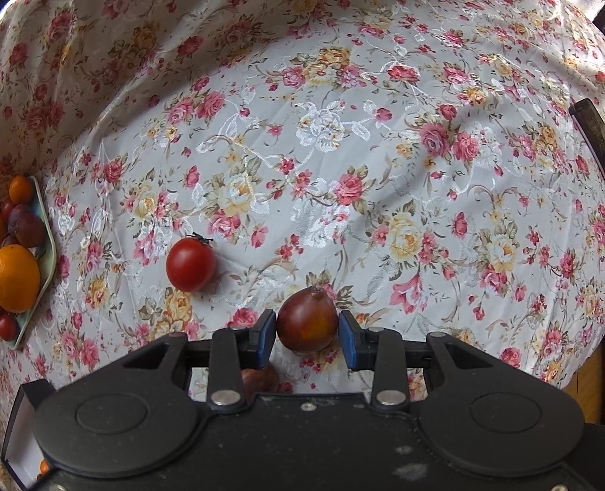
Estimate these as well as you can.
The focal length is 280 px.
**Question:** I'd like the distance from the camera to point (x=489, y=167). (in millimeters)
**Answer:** Maybe 185 millimeters.

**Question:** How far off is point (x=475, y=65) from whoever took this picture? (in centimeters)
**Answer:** Approximately 20.0 centimeters.

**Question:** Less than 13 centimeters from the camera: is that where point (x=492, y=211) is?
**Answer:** no

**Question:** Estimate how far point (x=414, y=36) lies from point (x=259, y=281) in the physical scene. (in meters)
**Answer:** Roughly 0.271 meters.

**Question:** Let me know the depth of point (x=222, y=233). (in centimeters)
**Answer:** It's about 18.6 centimeters away.

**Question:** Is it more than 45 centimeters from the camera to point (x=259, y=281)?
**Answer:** no

